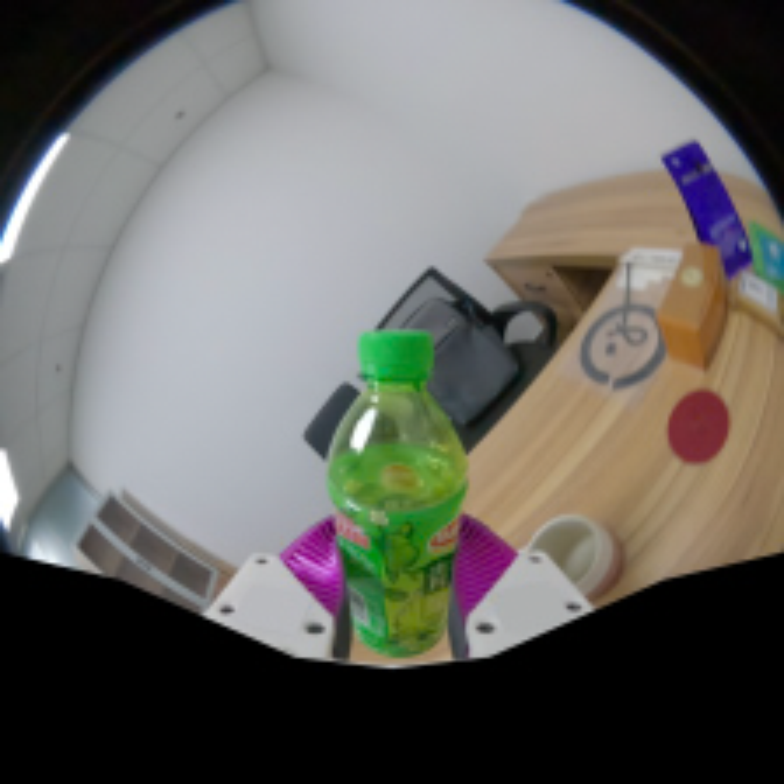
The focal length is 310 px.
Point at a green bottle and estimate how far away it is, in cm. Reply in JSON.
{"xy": [397, 519], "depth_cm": 8.6}
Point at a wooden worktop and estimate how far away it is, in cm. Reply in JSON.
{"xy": [579, 386], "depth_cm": 38.1}
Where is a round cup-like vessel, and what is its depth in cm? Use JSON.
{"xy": [572, 558], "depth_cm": 22.7}
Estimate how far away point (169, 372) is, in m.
1.420
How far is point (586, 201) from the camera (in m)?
0.648
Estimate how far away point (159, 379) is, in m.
1.421
